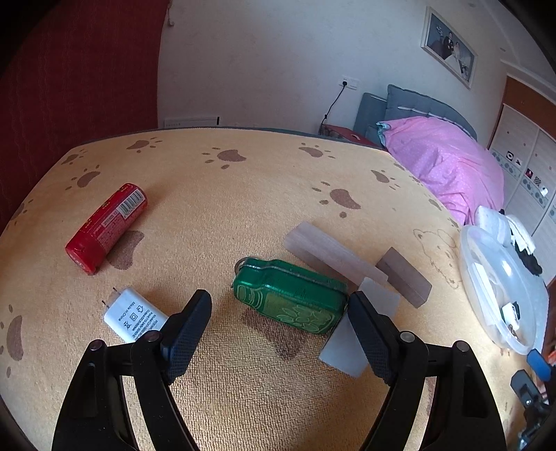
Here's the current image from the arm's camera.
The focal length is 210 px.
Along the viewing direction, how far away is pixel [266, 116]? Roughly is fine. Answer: 141 centimeters
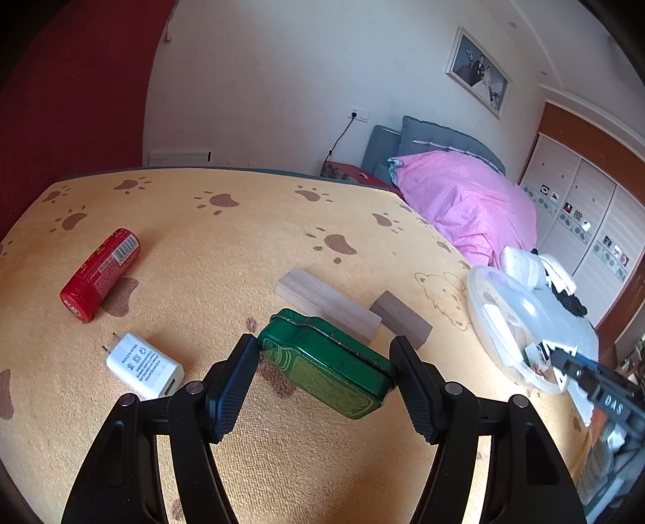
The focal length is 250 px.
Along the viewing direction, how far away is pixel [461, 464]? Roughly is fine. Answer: 4 centimeters
